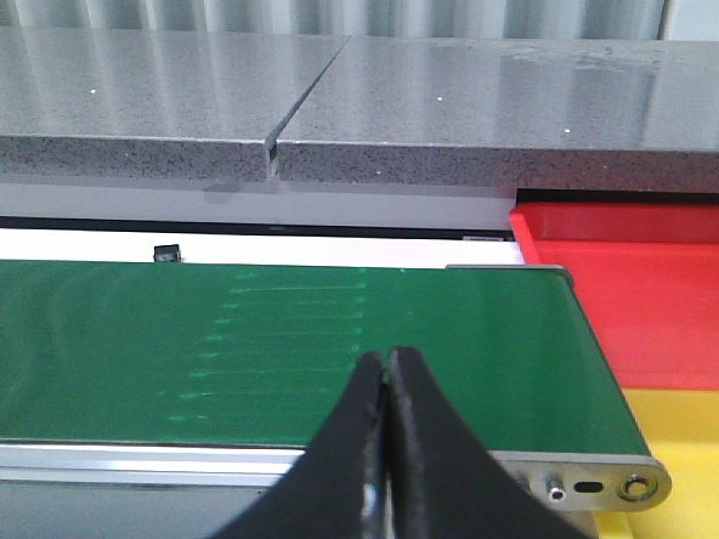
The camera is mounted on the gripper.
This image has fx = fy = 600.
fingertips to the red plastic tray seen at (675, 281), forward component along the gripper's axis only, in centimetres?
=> 35
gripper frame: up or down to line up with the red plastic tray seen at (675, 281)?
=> down
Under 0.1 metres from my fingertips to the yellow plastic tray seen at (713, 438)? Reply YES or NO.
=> NO
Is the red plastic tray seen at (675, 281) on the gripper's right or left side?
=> right
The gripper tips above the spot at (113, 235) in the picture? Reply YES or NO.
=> NO
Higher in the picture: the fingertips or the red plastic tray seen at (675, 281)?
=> the red plastic tray seen at (675, 281)
